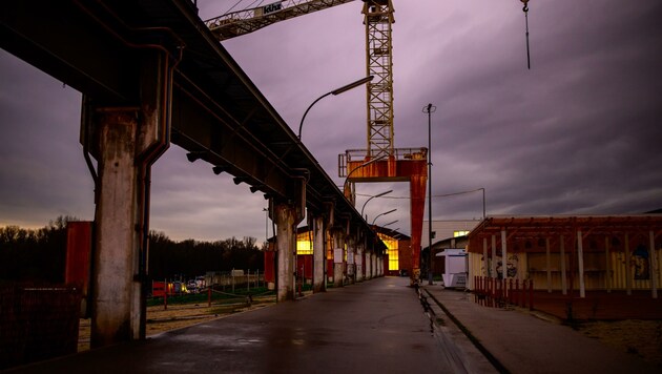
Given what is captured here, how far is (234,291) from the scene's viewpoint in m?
43.8

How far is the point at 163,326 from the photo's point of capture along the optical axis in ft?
53.7

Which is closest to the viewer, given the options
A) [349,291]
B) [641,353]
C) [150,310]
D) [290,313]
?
[641,353]

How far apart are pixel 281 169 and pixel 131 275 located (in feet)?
45.8

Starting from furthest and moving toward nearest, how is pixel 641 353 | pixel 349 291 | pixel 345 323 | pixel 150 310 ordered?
pixel 349 291 → pixel 150 310 → pixel 345 323 → pixel 641 353

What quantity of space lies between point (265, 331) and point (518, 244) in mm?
21733

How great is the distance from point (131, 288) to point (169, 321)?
845cm

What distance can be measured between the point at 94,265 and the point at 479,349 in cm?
692

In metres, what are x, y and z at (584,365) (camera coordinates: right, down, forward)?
(3.56, 2.50, 7.87)

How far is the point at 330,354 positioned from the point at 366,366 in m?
1.16

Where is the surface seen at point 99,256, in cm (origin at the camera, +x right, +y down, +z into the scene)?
(-410, 124, 992)

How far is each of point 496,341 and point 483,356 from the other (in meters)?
1.22

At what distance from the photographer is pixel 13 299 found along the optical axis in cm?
741

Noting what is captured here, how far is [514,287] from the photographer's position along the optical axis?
28.5 meters

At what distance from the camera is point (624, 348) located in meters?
9.94

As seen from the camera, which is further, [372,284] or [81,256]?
[372,284]

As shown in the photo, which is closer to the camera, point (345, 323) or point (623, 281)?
point (345, 323)

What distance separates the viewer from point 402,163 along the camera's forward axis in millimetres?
44250

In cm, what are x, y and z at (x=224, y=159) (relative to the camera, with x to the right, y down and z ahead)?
(-303, -79, 1595)

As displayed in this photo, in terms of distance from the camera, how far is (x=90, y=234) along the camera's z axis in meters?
9.88

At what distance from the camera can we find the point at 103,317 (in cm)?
980

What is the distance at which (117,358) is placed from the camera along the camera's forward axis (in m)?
8.03

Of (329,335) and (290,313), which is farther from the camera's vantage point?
(290,313)
